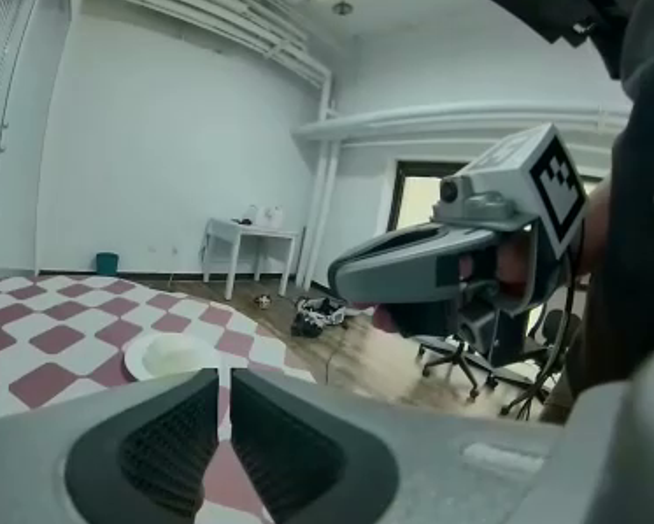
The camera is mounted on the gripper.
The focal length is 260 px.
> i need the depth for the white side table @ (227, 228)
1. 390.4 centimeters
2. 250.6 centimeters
2
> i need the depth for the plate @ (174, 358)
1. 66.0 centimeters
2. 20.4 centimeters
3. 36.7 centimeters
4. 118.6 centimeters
3
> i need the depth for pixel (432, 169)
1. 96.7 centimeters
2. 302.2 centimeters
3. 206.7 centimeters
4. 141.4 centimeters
2
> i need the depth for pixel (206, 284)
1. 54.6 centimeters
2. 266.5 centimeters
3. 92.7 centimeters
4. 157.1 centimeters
2
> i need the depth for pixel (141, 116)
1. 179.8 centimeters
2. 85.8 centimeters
1
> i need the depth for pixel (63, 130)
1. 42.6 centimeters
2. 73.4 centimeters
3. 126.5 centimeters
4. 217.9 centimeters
3
